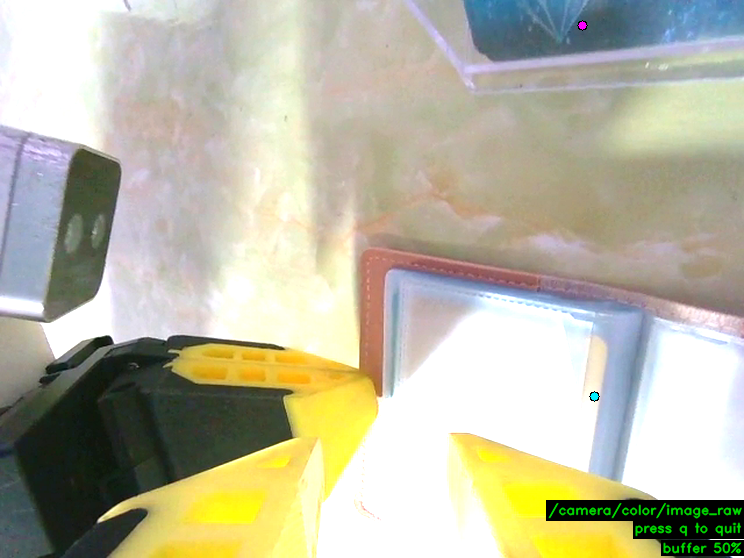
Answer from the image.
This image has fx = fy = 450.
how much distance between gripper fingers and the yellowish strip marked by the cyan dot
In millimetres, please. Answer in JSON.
{"estimate_mm": 50}
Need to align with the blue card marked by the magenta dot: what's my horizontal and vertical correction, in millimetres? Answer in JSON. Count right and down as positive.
{"right_mm": 40, "down_mm": -81}
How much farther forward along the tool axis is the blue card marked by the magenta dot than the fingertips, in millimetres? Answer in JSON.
{"estimate_mm": 35}
